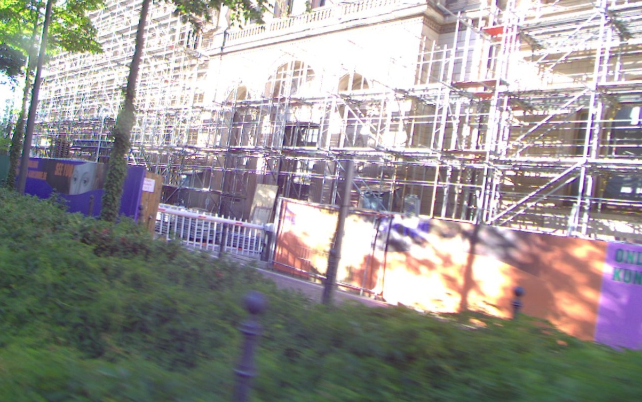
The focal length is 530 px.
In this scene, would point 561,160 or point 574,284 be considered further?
point 561,160

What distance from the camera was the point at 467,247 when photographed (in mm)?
11586

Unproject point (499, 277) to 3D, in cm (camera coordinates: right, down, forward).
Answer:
(354, 147, 1109)

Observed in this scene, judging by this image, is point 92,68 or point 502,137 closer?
point 502,137

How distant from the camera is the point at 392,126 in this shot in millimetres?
20136

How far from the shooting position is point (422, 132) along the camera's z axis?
2059 cm

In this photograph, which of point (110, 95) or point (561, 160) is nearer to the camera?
point (561, 160)

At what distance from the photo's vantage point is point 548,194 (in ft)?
52.9

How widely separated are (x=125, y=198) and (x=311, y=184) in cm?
1151

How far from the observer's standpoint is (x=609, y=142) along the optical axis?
16304 mm

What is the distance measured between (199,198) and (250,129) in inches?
175

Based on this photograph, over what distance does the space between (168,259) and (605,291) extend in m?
7.82

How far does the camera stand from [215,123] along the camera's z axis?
2792cm

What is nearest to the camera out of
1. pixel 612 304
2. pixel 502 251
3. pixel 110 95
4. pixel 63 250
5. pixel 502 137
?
pixel 63 250

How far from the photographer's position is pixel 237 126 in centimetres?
2813

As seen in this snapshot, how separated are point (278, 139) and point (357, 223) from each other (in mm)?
9540

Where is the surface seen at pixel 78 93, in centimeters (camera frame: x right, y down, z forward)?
(-1873, -799, 3884)

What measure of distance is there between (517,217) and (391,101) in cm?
570

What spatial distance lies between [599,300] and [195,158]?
25.5m

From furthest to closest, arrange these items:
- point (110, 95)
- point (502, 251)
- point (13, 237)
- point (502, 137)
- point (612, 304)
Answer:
point (110, 95), point (502, 137), point (502, 251), point (612, 304), point (13, 237)

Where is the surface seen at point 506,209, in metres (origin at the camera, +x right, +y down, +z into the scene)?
(6.32, 0.29, 18.98)

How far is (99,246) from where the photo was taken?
6478 mm

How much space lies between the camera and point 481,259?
11381 mm
